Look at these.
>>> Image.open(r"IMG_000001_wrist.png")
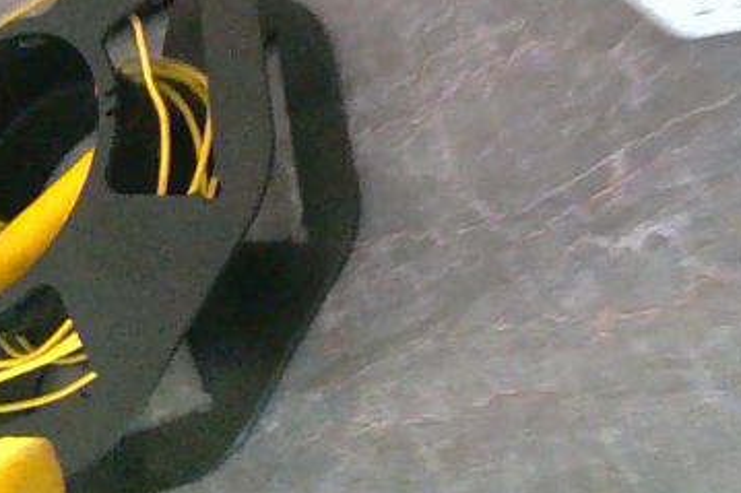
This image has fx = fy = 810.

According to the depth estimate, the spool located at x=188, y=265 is 266mm from the camera.
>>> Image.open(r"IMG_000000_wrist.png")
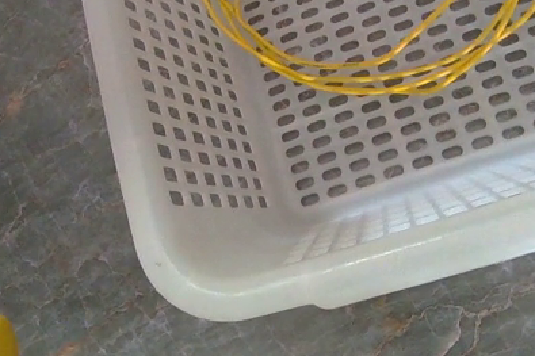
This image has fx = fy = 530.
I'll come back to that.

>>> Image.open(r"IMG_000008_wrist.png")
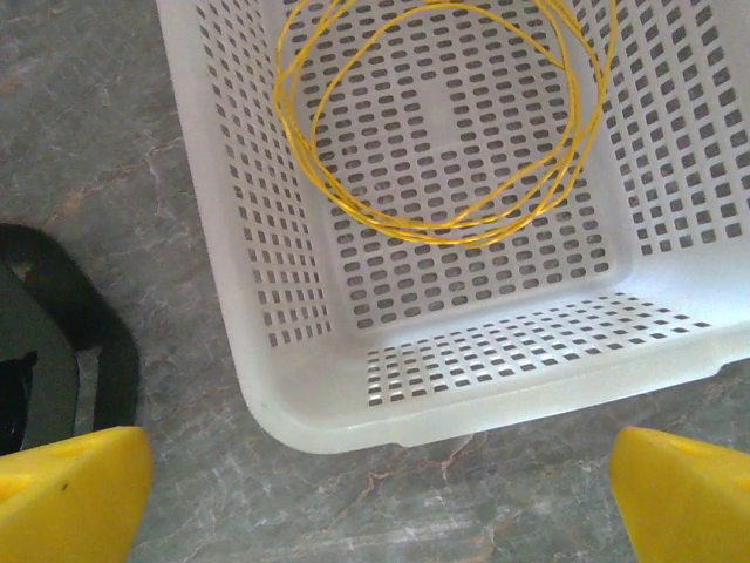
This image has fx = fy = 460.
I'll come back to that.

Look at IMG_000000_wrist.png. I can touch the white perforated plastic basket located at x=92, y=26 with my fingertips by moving 81mm to the left, 18mm up and 158mm forward.
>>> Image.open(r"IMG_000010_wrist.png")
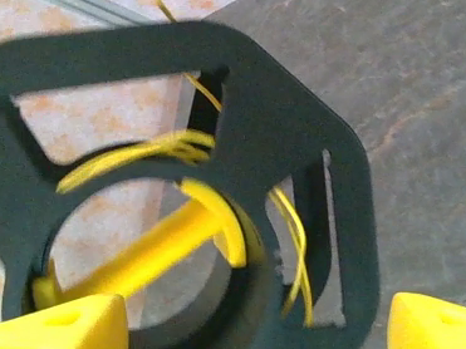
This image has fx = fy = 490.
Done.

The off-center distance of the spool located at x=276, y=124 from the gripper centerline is 10mm to the right.
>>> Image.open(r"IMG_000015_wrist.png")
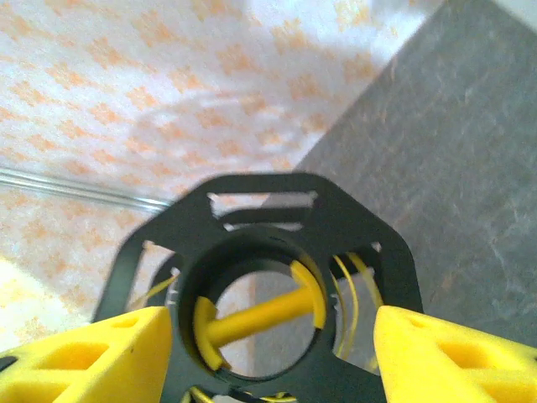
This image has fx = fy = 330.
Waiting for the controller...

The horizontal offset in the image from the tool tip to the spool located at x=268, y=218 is 4mm to the left.
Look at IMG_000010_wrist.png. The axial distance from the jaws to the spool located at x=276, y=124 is 155mm.
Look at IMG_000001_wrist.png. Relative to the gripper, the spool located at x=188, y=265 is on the left.
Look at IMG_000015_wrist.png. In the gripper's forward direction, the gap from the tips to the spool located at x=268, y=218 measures 234mm.
